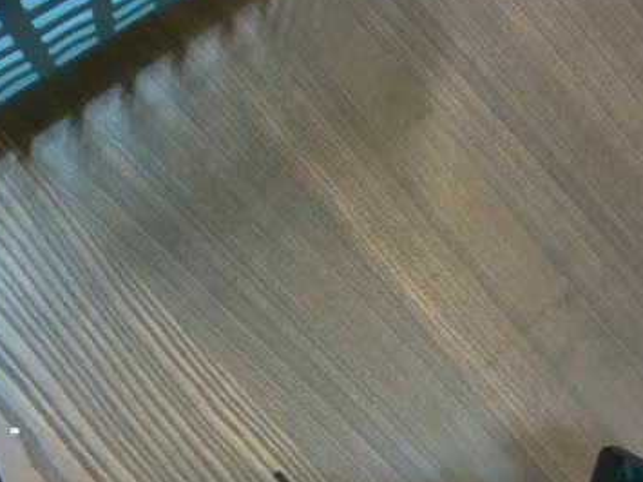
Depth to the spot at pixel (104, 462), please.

approximately 35.1 cm

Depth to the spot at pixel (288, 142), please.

approximately 38.8 cm

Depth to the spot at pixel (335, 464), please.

approximately 38.6 cm

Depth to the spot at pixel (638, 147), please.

approximately 45.2 cm

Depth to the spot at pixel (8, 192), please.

approximately 34.5 cm

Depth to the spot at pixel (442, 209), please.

approximately 41.2 cm

